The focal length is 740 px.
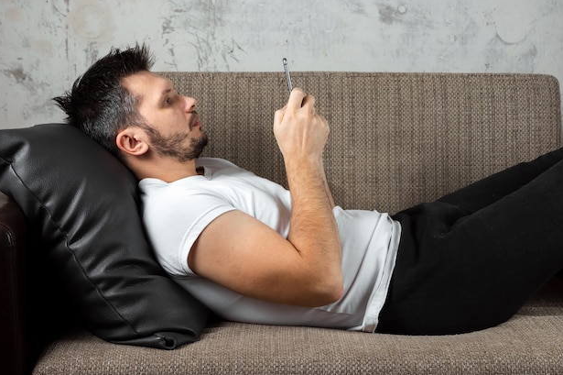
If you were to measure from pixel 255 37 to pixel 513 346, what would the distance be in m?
1.42

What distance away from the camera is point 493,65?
8.13ft

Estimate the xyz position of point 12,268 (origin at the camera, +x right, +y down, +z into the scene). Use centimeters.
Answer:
(-46, 14, 126)

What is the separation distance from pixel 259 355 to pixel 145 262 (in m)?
0.29

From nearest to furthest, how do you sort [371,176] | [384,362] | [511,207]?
1. [384,362]
2. [511,207]
3. [371,176]

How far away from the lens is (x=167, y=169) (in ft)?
5.45

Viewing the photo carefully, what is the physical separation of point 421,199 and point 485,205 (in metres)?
0.20

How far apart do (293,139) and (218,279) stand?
1.14 ft

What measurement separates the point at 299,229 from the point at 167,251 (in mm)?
259

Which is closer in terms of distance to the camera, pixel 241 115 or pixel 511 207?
pixel 511 207

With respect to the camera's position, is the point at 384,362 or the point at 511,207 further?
the point at 511,207

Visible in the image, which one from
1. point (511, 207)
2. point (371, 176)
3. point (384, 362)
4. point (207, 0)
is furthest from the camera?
point (207, 0)

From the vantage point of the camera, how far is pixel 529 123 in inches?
79.7

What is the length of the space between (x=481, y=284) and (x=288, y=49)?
120cm

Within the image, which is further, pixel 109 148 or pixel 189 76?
pixel 189 76

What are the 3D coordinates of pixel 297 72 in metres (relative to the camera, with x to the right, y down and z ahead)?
(0.05, -0.31, 2.02)

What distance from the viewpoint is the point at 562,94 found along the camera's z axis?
8.39 ft

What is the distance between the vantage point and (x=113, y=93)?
1.65 metres

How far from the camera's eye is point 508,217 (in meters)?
1.54

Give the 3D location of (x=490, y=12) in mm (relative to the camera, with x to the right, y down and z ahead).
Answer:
(689, -578, 2439)

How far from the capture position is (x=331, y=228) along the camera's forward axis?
1446 mm

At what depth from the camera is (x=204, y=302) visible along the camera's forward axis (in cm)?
152

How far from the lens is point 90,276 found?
1.37 m
